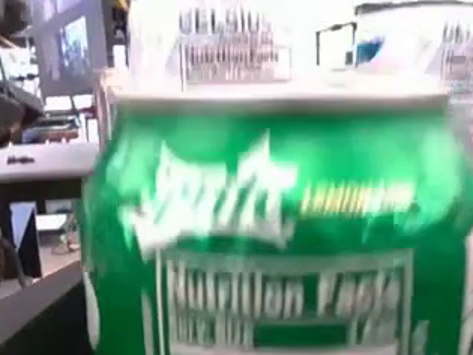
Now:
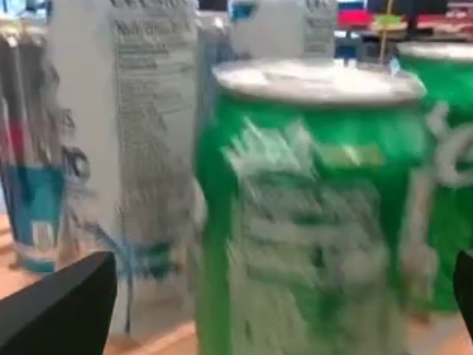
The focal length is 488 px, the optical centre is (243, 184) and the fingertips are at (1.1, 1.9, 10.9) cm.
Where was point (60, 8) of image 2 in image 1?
[136, 40]
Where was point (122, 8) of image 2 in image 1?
[191, 32]
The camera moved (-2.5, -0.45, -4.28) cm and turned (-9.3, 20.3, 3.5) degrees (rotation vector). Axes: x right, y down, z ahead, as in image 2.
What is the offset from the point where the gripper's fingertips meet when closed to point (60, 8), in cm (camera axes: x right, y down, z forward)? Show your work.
Match in image 1: (136, 40)
Lens distortion: small
With the camera's turn undone = (136, 40) rotated by (9.3, -20.3, -3.5) degrees = (-101, -71)
Parallax in x = -101 − 60 = -161 px
Pixels from centre = -101 − 243 = -344 px
Depth = (focal length × move right − pixels from centre × move ahead) ÷ parallax = (488 × (-2.5) − (-344) × (-4.28)) ÷ (-161) = (-1220 − 1472.32) ÷ (-161) = -2692.32 ÷ (-161) = 16.7 cm
Right of the camera = (x − centre x) × depth ÷ focal length = (60 − 243) × 16.7 ÷ 488 = -6.3 cm
Down from the camera = (y − centre y) × depth ÷ focal length = (8 − 184) × 16.7 ÷ 488 = -6.0 cm
Offset = (right, down, depth) − fingertips = (-6.3, -6.0, 16.7) − (1.1, 1.9, 10.9) = (-7.4, -7.9, 5.8) cm
Would closing now pinch that exact spot? no
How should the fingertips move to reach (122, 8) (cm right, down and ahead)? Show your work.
Match in image 1: (191, 32)
Lens distortion: small
With the camera's turn undone = (191, 32) rotated by (9.3, -20.3, -3.5) degrees = (-25, -76)
Parallax in x = -25 − 122 = -147 px
Pixels from centre = -25 − 243 = -268 px
Depth = (focal length × move right − pixels from centre × move ahead) ÷ parallax = (488 × (-2.5) − (-268) × (-4.28)) ÷ (-147) = (-1220 − 1147.04) ÷ (-147) = -2367.04 ÷ (-147) = 16.1 cm
Right of the camera = (x − centre x) × depth ÷ focal length = (122 − 243) × 16.1 ÷ 488 = -4.0 cm
Down from the camera = (y − centre y) × depth ÷ focal length = (8 − 184) × 16.1 ÷ 488 = -5.8 cm
Offset = (right, down, depth) − fingertips = (-4.0, -5.8, 16.1) − (1.1, 1.9, 10.9) = (-5.1, -7.7, 5.2) cm
Would closing now pinch that exact spot? no
